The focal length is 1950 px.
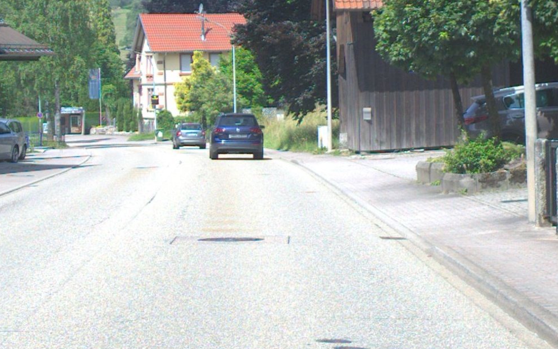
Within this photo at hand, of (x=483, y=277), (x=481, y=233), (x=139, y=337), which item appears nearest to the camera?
(x=139, y=337)

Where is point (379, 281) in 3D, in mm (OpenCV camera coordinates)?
(919, 977, 17931)

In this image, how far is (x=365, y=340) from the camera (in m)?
13.3

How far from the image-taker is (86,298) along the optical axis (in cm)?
1605

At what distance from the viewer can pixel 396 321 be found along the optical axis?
14553 millimetres

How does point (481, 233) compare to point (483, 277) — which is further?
point (481, 233)

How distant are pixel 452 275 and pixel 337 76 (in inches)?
2223

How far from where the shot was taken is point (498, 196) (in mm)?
30730

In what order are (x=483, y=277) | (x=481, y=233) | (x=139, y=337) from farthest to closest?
1. (x=481, y=233)
2. (x=483, y=277)
3. (x=139, y=337)

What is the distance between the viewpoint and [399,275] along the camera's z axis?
18483 mm

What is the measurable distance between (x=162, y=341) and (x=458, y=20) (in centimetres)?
1935

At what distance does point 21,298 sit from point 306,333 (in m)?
3.50

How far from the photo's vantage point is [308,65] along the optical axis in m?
76.3

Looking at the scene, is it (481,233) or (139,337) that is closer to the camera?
(139,337)

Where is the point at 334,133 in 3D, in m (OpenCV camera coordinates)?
(1.99, -1.47, 69.63)

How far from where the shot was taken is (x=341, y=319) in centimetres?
1467

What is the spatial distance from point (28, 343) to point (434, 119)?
1913 inches

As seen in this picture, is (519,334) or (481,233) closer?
(519,334)

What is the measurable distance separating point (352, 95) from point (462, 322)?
200 feet

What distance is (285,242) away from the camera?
904 inches

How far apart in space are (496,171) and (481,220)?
672cm

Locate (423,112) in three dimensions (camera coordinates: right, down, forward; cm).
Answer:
(449, -191, 6097)

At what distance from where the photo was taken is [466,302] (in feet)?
53.0
